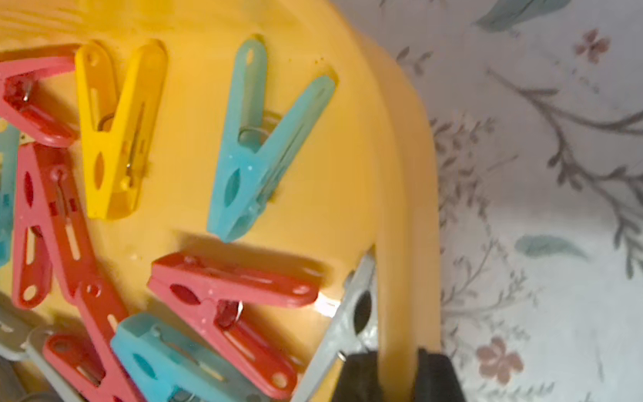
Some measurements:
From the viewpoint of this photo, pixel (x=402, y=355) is 8.7 cm away.
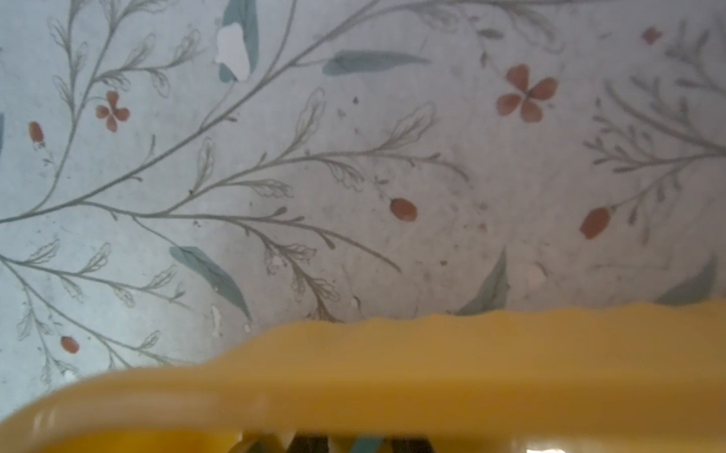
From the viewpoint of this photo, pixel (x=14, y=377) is 12.7 cm away.
